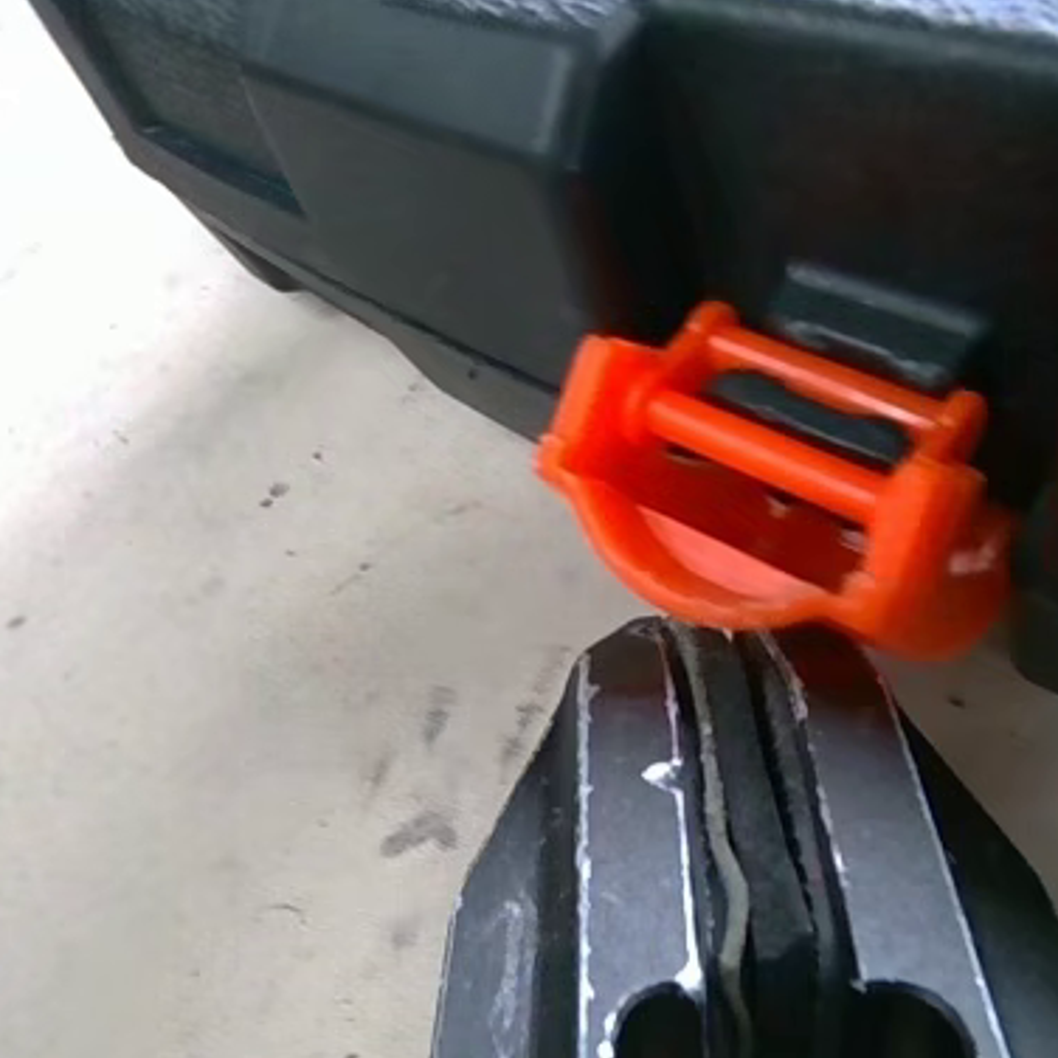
So how long's the orange latch near (789,488), in centimetres? Roughly is fine. Tell me briefly.
Somewhere around 3 centimetres.
I need the width of the orange latch near (789,488). Give it in centimetres. Roughly is fine. Answer in a sentence.
It measures about 2 centimetres.
If I'm looking through this camera, how far away is the orange latch near (789,488), in centimetres? Roughly is fine. Tell me briefly.
Roughly 7 centimetres.
